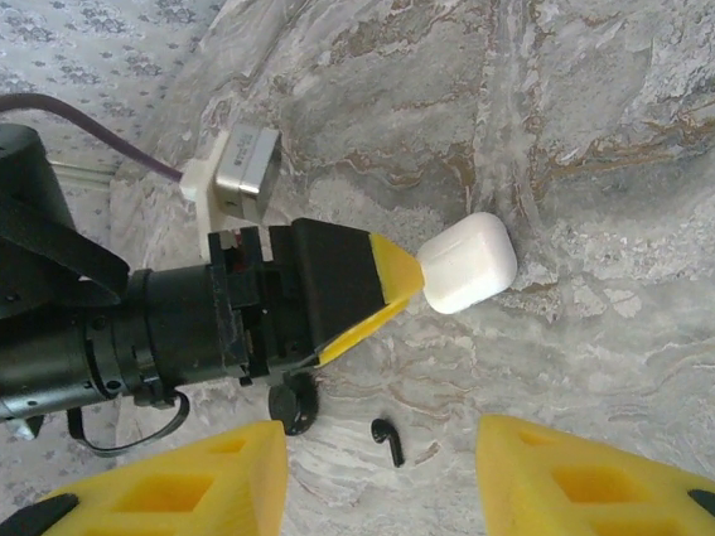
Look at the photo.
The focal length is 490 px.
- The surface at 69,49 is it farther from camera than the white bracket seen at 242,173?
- Yes
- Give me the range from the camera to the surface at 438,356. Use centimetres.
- 29.6 centimetres
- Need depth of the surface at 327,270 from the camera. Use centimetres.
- 21.9 centimetres
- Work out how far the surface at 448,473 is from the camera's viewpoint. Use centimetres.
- 28.5 centimetres
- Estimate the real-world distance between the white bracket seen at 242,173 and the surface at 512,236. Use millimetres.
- 144 millimetres
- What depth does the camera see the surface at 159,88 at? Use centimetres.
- 72.6 centimetres
